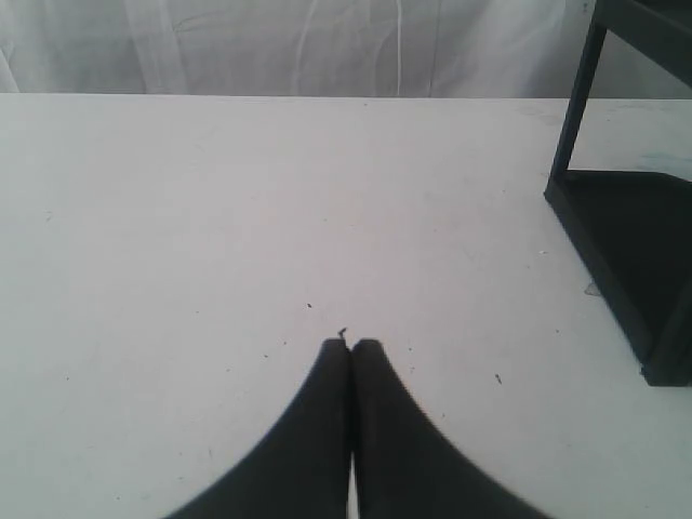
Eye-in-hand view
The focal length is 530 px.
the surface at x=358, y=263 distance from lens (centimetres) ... 40.0
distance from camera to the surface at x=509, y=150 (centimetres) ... 56.3
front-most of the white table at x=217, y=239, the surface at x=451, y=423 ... surface at x=451, y=423
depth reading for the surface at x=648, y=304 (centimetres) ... 33.9
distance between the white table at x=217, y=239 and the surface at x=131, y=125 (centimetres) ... 27.2
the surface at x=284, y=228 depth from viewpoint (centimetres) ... 43.8
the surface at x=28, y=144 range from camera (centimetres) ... 56.5
